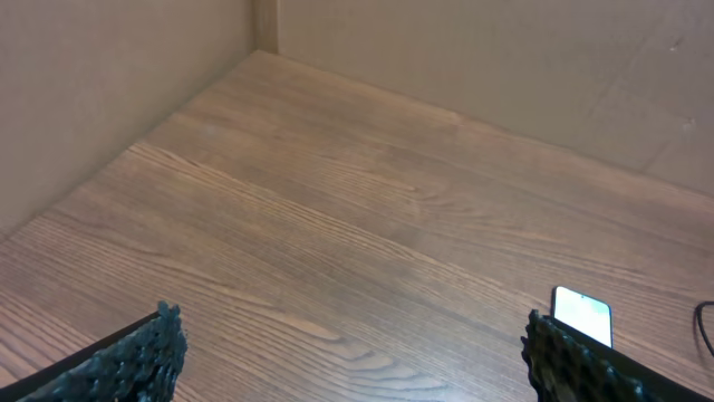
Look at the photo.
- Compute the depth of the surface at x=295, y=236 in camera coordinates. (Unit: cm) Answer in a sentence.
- From where the picture was taken, the surface at x=295, y=236 is about 53.3 centimeters away.
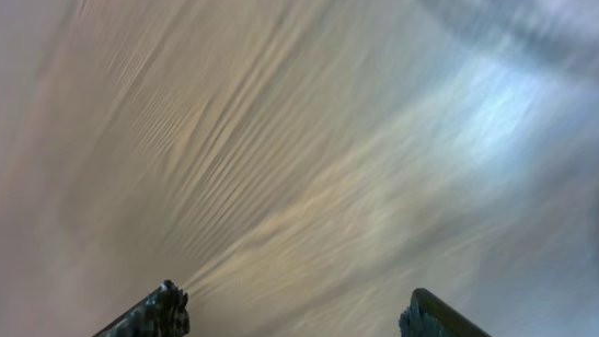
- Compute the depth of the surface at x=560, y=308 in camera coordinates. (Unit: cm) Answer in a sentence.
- From where the picture was taken, the surface at x=560, y=308 is about 18.8 centimeters away.
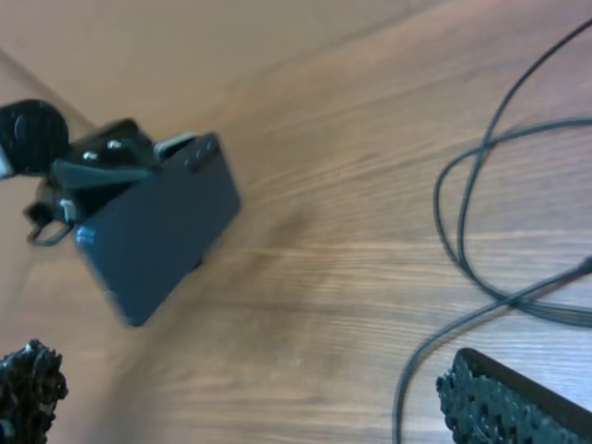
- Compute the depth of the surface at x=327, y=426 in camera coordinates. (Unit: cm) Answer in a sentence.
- From where the picture was taken, the surface at x=327, y=426 is about 36.7 centimeters away.
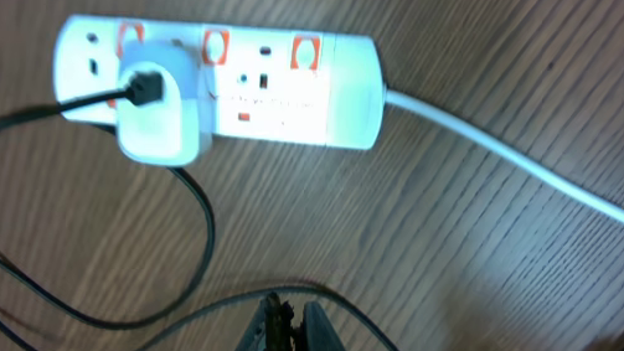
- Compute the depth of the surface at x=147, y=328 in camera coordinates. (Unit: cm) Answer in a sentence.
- From where the picture was taken, the surface at x=147, y=328 is about 32.6 centimeters away.
